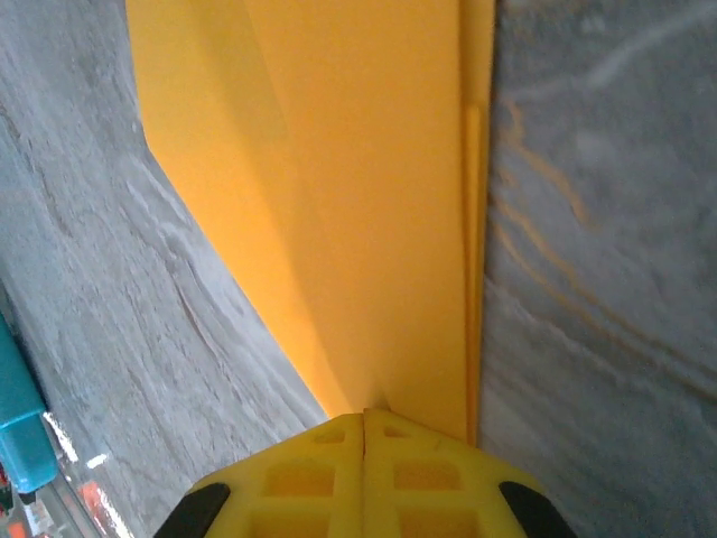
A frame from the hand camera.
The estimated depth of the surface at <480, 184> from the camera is 68 mm.
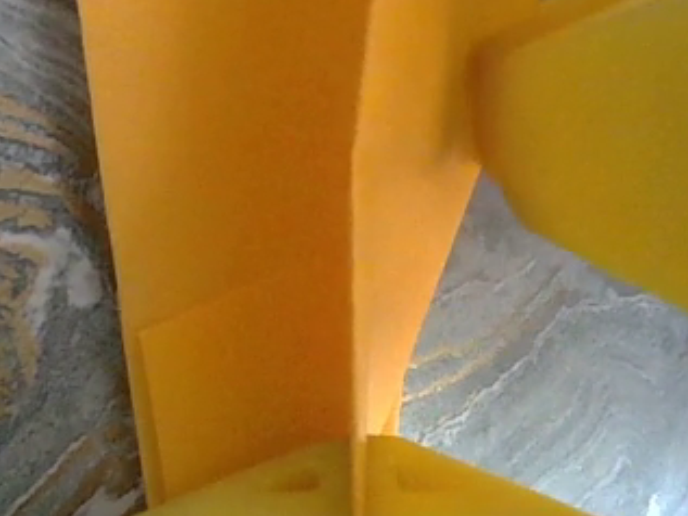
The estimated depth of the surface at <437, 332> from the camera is 108 mm.
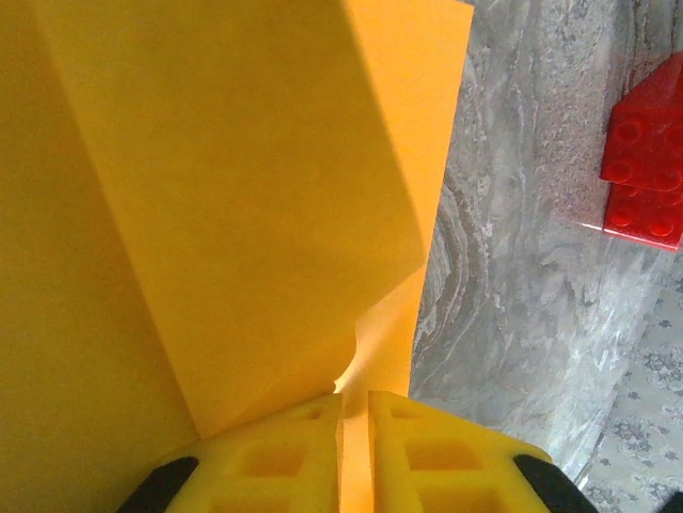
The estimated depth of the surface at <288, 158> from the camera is 62 mm.
